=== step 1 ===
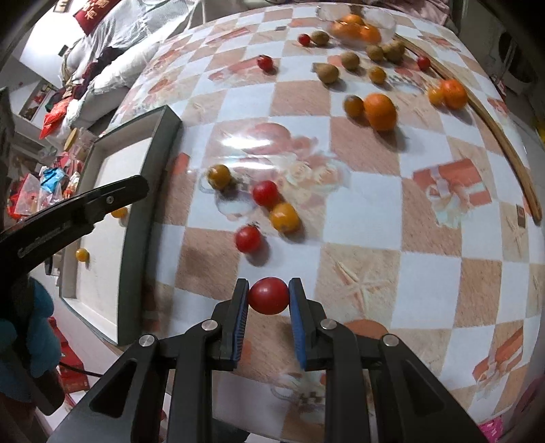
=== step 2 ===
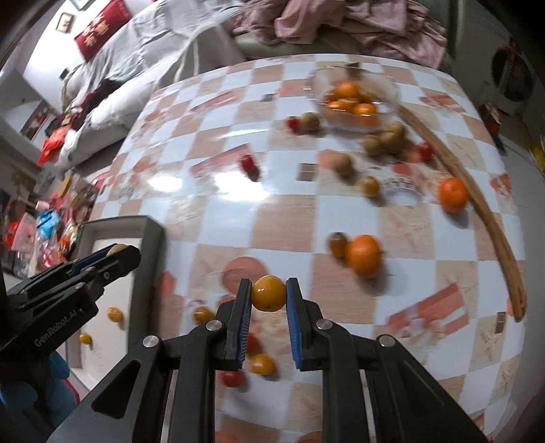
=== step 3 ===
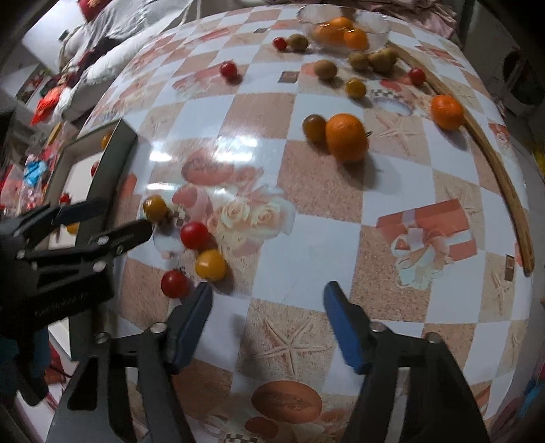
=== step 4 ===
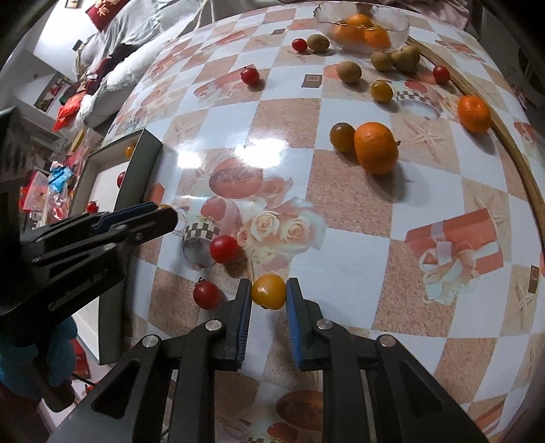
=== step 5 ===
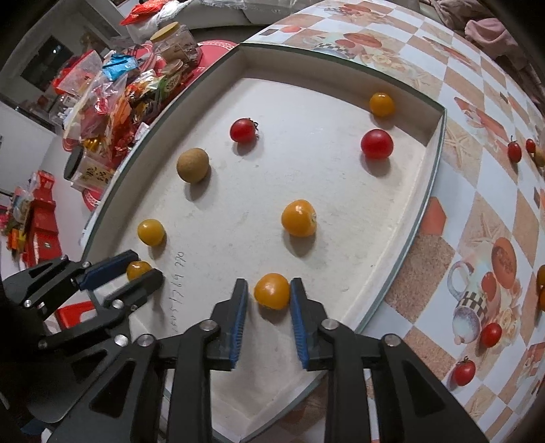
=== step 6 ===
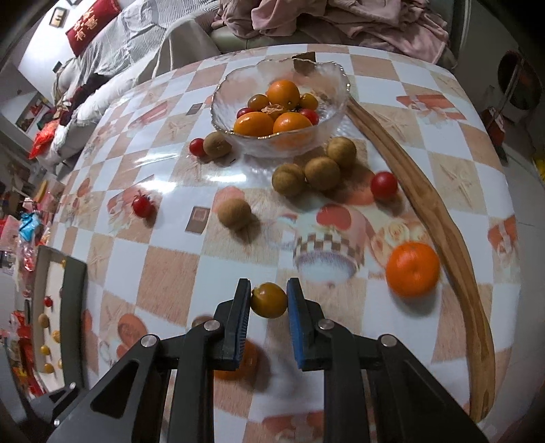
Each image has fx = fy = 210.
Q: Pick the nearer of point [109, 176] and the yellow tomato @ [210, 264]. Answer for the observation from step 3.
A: the yellow tomato @ [210, 264]
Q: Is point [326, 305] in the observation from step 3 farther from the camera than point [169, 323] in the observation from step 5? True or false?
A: false
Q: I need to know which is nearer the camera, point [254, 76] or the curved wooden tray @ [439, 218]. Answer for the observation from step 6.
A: the curved wooden tray @ [439, 218]
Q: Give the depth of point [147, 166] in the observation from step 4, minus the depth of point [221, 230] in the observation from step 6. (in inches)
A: 1.7 in
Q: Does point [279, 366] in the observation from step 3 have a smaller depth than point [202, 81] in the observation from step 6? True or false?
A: true
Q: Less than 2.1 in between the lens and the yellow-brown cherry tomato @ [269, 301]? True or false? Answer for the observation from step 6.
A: false
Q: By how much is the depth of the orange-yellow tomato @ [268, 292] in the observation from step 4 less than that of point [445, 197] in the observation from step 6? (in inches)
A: 0.9 in
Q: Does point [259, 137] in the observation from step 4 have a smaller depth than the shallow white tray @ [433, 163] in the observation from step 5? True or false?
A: false
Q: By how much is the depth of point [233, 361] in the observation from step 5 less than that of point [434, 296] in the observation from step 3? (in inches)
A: 2.0 in
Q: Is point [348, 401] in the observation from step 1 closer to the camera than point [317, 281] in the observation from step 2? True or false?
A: true
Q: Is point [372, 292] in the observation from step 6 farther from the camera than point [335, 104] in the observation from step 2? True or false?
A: false
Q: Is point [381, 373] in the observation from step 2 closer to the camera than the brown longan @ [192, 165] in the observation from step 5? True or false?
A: true
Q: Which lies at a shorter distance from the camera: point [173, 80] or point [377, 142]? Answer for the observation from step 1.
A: point [377, 142]
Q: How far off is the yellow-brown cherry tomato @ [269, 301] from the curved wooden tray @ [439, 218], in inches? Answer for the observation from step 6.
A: 5.5 in
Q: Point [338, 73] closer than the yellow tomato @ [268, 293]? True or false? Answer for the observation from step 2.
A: false
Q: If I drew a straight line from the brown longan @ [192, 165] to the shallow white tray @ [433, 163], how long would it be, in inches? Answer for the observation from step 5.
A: 6.5 in
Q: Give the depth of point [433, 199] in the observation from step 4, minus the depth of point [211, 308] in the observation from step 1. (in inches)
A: -2.2 in
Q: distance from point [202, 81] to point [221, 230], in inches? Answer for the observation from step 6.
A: 10.8 in
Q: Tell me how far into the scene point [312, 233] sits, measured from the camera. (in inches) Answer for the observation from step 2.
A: 8.1 in
